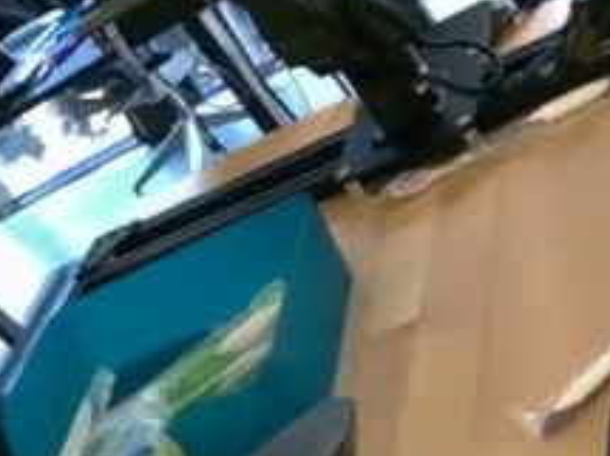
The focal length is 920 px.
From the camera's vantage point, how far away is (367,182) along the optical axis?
0.73 meters

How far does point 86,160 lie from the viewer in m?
4.05

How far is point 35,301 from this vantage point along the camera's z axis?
3453mm

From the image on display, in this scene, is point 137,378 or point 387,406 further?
point 137,378

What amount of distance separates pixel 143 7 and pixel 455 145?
24.50 inches

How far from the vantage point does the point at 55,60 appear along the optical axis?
89.74 inches

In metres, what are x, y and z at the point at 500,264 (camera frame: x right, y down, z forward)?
(0.122, 0.023, 0.560)

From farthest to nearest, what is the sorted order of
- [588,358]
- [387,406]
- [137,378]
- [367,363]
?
[137,378] > [367,363] > [387,406] > [588,358]

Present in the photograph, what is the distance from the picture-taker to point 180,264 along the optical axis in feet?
2.29

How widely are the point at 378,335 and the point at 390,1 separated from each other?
259 mm

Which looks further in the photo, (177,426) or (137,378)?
(137,378)

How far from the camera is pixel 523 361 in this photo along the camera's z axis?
483 millimetres

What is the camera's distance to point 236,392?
509 mm

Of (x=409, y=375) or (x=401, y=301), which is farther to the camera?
(x=401, y=301)

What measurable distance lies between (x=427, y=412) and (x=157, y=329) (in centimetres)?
29.2

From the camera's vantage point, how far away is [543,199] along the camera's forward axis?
58.5 centimetres

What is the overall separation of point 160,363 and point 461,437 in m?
0.32

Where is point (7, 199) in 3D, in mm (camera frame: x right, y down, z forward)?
(-1293, -117, 4183)

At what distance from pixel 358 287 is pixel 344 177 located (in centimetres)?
12.3

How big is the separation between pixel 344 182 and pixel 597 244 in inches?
10.25

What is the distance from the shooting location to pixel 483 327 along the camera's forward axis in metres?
0.53

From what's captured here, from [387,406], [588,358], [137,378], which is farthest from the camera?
[137,378]

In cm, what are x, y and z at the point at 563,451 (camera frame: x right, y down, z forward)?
(12.3, 10.6, 42.1)
